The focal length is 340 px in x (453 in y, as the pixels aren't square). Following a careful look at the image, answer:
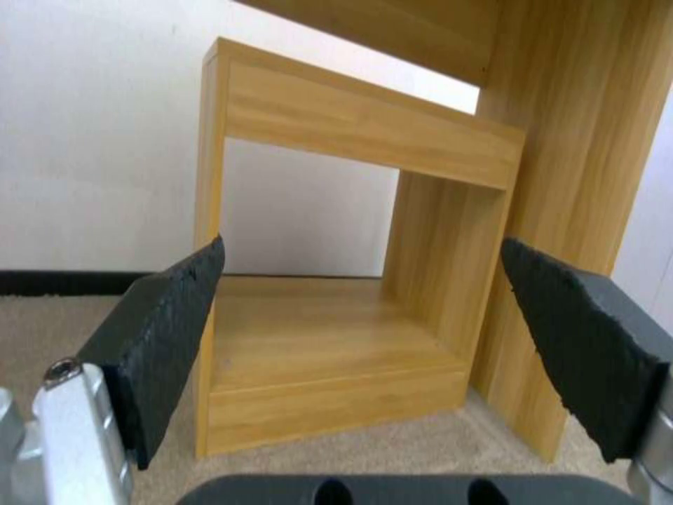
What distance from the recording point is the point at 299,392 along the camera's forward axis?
1.972 ft

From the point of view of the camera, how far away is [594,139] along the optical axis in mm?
607

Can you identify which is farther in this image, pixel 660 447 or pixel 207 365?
pixel 207 365

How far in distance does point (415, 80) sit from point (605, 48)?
1.885 feet

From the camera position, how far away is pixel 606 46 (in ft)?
1.941

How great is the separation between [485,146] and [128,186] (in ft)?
2.742

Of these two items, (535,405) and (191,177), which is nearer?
(535,405)

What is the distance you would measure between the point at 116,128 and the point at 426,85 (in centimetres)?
90.8

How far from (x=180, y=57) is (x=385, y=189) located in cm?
67.0

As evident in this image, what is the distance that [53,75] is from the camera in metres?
0.754

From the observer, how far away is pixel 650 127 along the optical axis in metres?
0.541

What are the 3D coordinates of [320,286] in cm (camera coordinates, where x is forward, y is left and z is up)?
(95.9, 4.3, -7.4)

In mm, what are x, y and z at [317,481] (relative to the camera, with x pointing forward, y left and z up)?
(49, 3, -25)

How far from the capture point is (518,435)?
732 mm

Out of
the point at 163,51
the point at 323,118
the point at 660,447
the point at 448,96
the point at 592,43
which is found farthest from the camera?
the point at 448,96

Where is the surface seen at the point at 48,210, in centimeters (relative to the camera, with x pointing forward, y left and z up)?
(80.3, 68.5, 7.2)

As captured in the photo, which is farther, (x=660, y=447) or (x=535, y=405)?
(x=535, y=405)

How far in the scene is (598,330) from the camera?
8.2 cm

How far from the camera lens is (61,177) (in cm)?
79.9

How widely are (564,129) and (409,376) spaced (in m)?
0.475

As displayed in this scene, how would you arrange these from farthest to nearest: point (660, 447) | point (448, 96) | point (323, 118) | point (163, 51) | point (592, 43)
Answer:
point (448, 96), point (163, 51), point (592, 43), point (323, 118), point (660, 447)

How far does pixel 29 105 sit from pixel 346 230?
32.70 inches

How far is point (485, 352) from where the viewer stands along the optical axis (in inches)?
32.03
